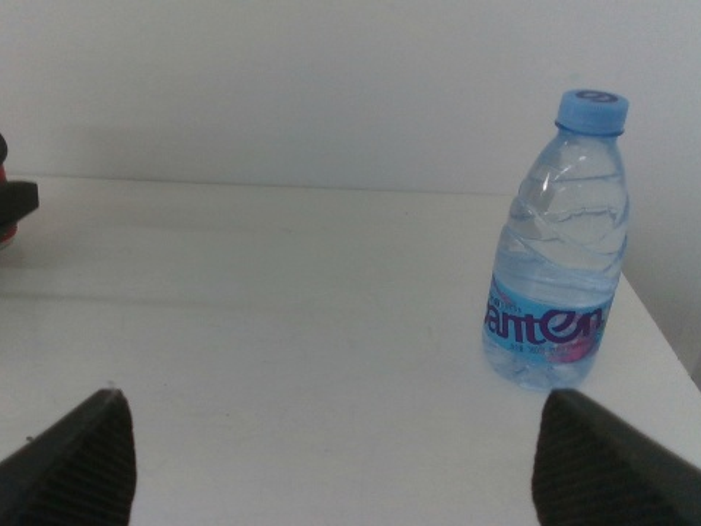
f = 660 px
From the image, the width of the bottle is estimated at 2.4 inches.
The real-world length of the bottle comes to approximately 6.5 inches.
